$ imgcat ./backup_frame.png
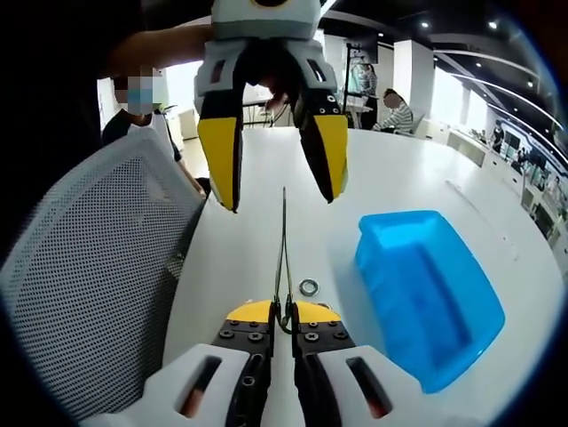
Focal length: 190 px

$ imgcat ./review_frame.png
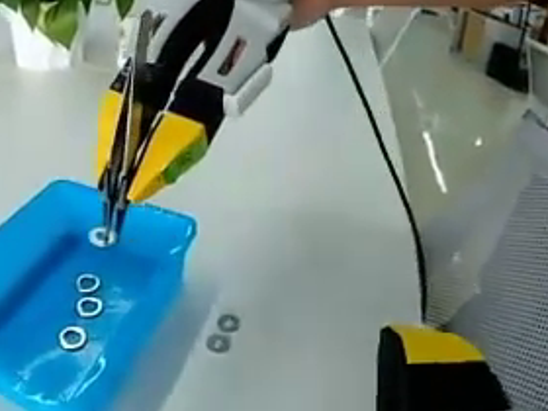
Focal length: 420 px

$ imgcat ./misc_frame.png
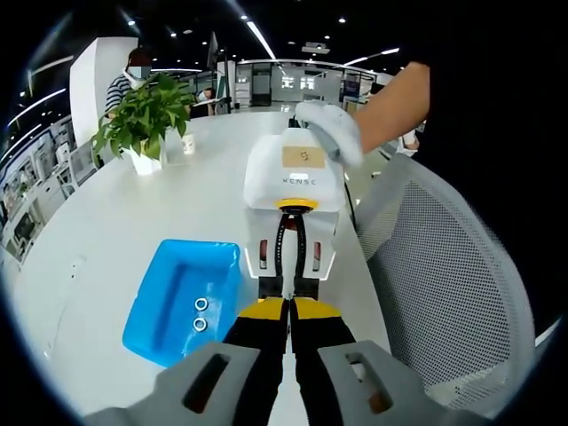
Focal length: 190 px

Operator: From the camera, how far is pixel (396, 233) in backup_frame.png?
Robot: 7.2 inches
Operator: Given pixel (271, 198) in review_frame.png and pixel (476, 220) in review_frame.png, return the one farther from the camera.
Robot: Pixel (271, 198) in review_frame.png
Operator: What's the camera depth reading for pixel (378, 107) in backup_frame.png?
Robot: 80.0 inches
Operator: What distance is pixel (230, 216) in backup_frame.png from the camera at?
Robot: 10.2 inches
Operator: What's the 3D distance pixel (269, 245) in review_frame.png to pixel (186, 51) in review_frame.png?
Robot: 7.6 inches
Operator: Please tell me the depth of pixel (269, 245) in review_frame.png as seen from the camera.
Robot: 14.1 inches
